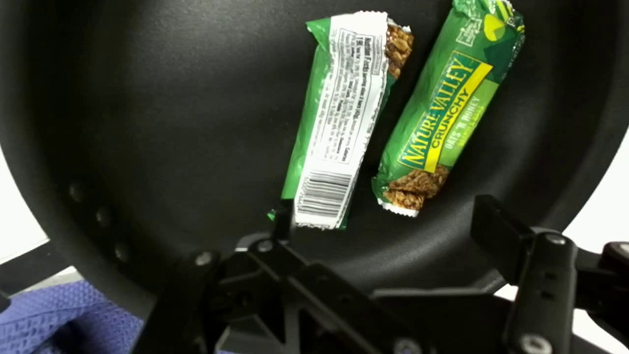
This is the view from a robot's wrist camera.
Tell me the distance from the camera to the barcode-up granola bar at pixel column 339, row 118. Give it in mm.
186 mm.
What distance separates pixel column 159, row 64 from the camera, in mm?
176 mm.
Range to pixel column 379, row 75, in mm?
184 mm.
Depth comparison between pixel column 452, row 226 and pixel column 493, row 67: which is farther?
Pixel column 452, row 226.
From the camera, how far is the label-up granola bar at pixel column 446, row 107, in mm?
194 mm.
What depth does the camera see pixel column 463, row 91 at, in mm?
191 mm.
Checking: how far is the label-up granola bar at pixel column 446, row 107 from the barcode-up granola bar at pixel column 339, row 118, in mm?
60 mm.
